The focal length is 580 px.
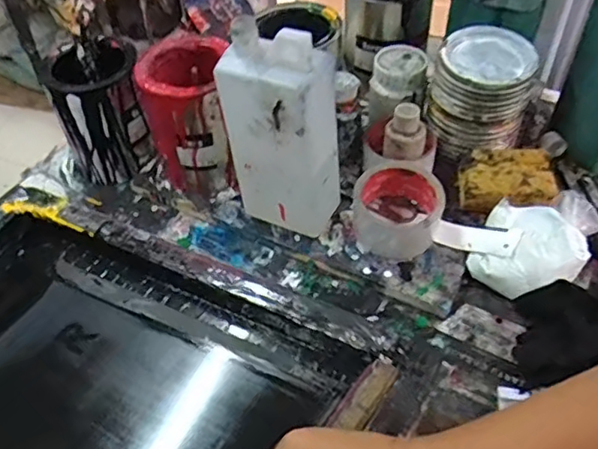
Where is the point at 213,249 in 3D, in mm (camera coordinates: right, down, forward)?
(-97, 29, 658)

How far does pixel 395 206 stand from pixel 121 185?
33.8 cm

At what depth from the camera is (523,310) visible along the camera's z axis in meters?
0.57

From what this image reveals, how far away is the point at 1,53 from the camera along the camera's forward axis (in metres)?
2.28

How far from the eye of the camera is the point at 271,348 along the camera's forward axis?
0.52 meters

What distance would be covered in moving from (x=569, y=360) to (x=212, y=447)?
0.32 meters

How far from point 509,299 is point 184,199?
37.3 centimetres

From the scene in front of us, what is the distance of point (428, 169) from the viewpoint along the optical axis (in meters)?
0.63

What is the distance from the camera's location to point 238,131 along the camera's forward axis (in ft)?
1.86

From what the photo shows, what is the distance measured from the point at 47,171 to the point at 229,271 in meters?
0.35

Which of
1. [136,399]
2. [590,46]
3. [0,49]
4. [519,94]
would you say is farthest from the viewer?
[0,49]

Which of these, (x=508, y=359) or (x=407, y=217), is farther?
(x=407, y=217)

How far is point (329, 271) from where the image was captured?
62.1 cm

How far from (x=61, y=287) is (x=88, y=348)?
92 millimetres

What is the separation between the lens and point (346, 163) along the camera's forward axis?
27.43 inches

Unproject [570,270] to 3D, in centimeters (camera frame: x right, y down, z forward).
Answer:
(26.0, 4.4, 56.6)

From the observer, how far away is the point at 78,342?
55.2 cm

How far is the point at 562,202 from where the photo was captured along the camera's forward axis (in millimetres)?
596

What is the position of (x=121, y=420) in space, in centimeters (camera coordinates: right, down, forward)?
(-15.1, 16.6, 49.3)

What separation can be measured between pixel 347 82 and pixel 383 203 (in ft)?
0.45

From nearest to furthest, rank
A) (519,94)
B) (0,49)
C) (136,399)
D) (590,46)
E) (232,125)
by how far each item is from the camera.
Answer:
(136,399), (232,125), (519,94), (590,46), (0,49)

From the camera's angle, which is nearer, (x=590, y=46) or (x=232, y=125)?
(x=232, y=125)
